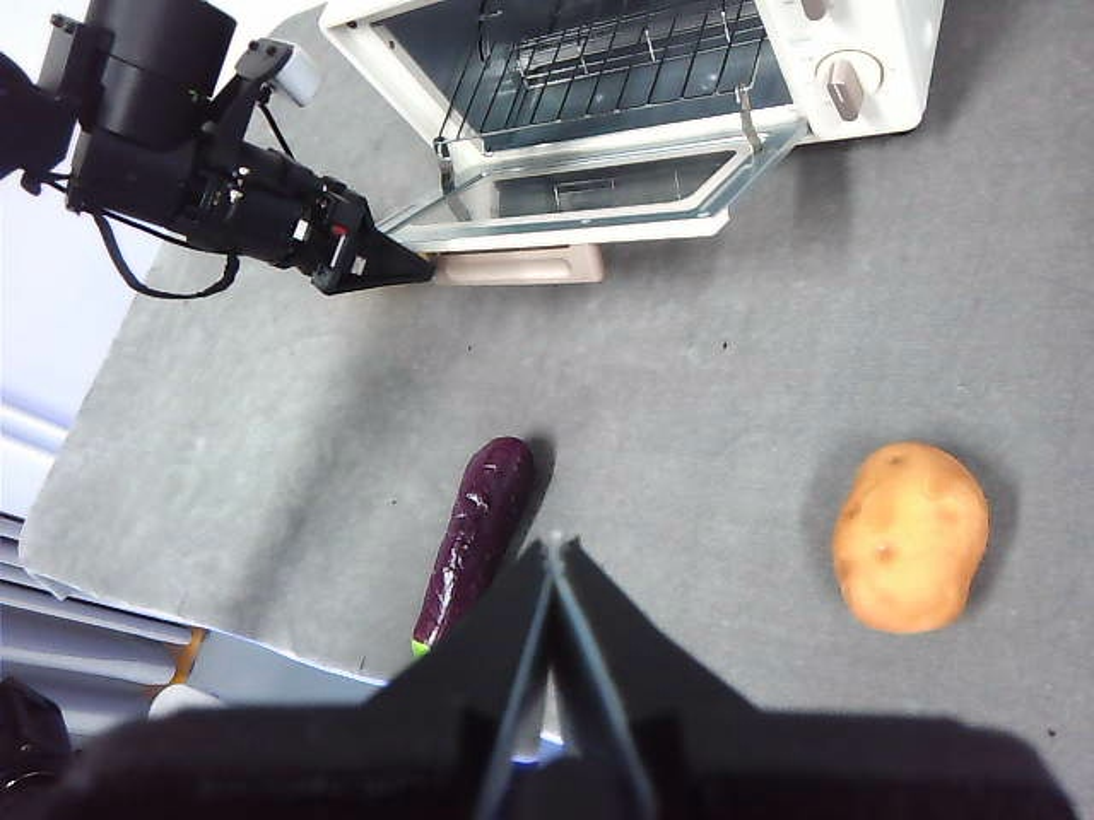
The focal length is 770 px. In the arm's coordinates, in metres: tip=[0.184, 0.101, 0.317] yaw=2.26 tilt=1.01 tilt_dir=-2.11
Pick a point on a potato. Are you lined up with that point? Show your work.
Potato: at (911, 535)
Spot straight below the gripper: (860, 767)
Offset right in the picture ≈ 0.048 m
Offset up in the picture ≈ 0.086 m
Picture right, in the arm's axes = (cos(yaw), sin(yaw)) = (cos(2.26), sin(2.26)) = (-0.636, 0.772)
Picture up, in the arm's axes = (-sin(yaw), cos(yaw)) = (-0.772, -0.636)
Move = offset right * picture right + offset up * picture up = 0.048 * (-0.636, 0.772) + 0.086 * (-0.772, -0.636) = (-0.097, -0.018) m
Goal = tip + move = (0.184, 0.101) + (-0.097, -0.018) = (0.087, 0.083) m
Length of the move = sqrt((-0.097)^2 + (-0.018)^2) = 0.099 m
Lined up (within 0.02 m)? 0.099 >= 0.02, so no
